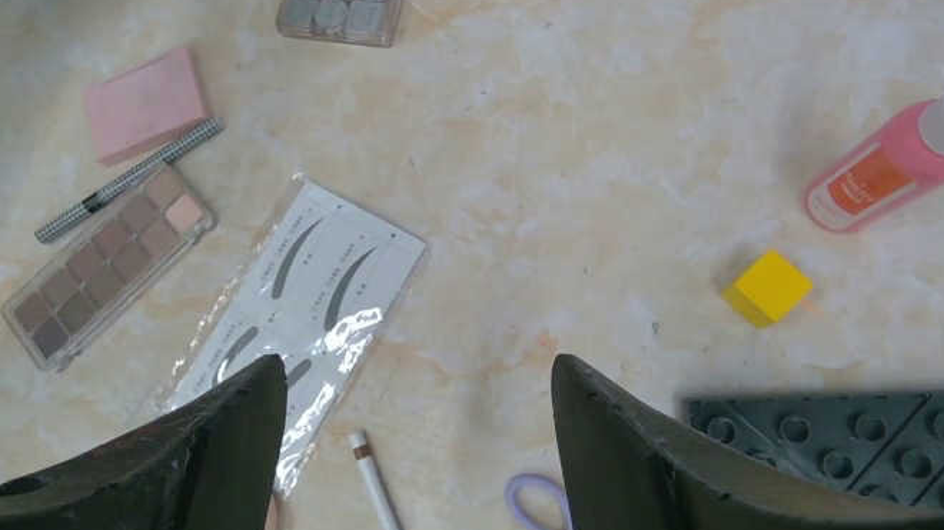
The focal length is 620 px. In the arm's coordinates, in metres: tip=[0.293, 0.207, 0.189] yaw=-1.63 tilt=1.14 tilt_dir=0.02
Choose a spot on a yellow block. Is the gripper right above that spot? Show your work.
Yellow block: at (770, 290)
Where the gripper would land: (481, 410)
Error right in the picture ≈ 0.135 m
Error up in the picture ≈ 0.051 m
Picture right, in the arm's axes = (cos(yaw), sin(yaw)) = (cos(-1.63), sin(-1.63)) = (-0.059, -0.998)
Picture up, in the arm's axes = (-sin(yaw), cos(yaw)) = (0.998, -0.059)
Move = error right · picture right + error up · picture up = 0.135 · (-0.059, -0.998) + 0.051 · (0.998, -0.059) = (0.043, -0.138) m
New position = tip + move = (0.293, 0.207) + (0.043, -0.138) = (0.336, 0.069) m
Length of the move = √(0.043² + (-0.138)²) = 0.145 m
Lined up (within 0.02 m)? 0.145 ≥ 0.02, so no
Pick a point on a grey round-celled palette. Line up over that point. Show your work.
Grey round-celled palette: at (339, 6)
Where the gripper would land: (481, 410)
Error right in the picture ≈ -0.078 m
Error up in the picture ≈ 0.232 m
Picture right, in the arm's axes = (cos(yaw), sin(yaw)) = (cos(-1.63), sin(-1.63)) = (-0.059, -0.998)
Picture up, in the arm's axes = (-sin(yaw), cos(yaw)) = (0.998, -0.059)
Move = error right · picture right + error up · picture up = -0.078 · (-0.059, -0.998) + 0.232 · (0.998, -0.059) = (0.236, 0.064) m
New position = tip + move = (0.293, 0.207) + (0.236, 0.064) = (0.529, 0.271) m
Length of the move = √(0.236² + 0.064²) = 0.245 m
Lined up before the move (within 0.02 m)? 0.245 ≥ 0.02, so no
